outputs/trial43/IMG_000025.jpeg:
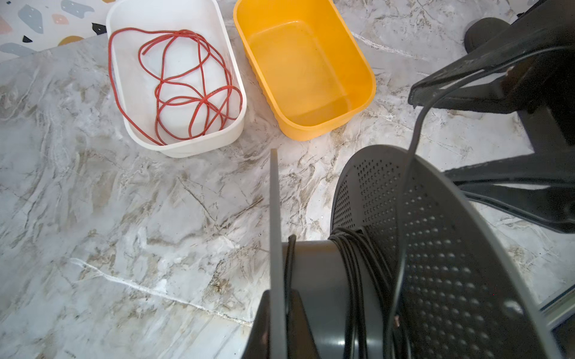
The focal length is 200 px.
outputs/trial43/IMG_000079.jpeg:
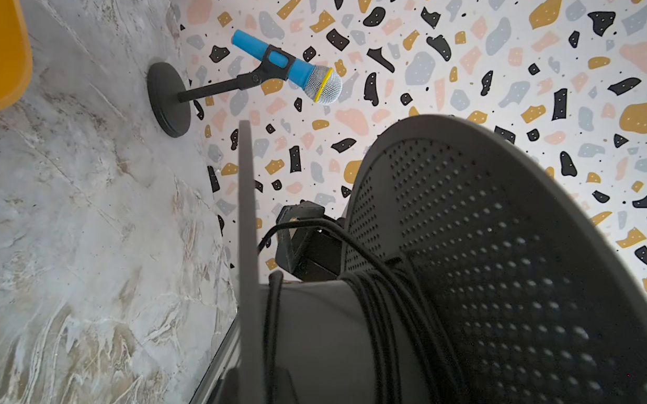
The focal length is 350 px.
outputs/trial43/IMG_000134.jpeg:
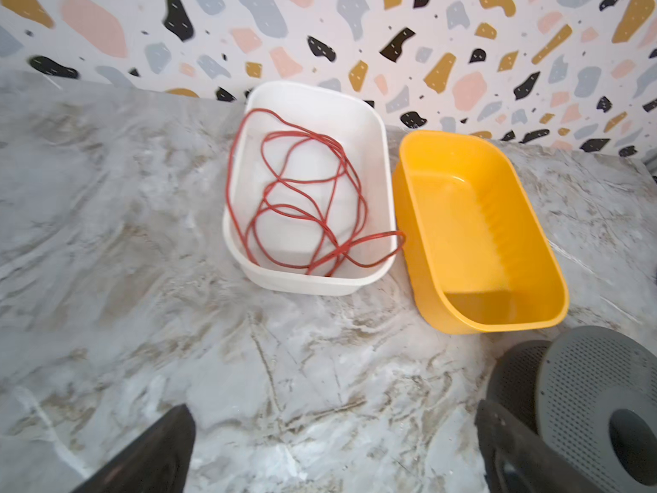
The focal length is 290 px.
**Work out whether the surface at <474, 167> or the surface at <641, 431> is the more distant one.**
The surface at <474, 167>

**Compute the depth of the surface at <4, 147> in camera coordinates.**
31.6 centimetres

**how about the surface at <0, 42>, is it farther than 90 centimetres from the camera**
No

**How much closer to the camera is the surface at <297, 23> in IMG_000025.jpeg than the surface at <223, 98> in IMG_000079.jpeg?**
33.8 centimetres

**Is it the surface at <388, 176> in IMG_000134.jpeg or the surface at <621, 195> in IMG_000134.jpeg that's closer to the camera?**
The surface at <388, 176> in IMG_000134.jpeg

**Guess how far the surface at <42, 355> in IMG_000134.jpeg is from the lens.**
23.8 centimetres

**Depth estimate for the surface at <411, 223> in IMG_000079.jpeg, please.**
14.0 centimetres

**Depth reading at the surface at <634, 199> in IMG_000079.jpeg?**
79.1 centimetres

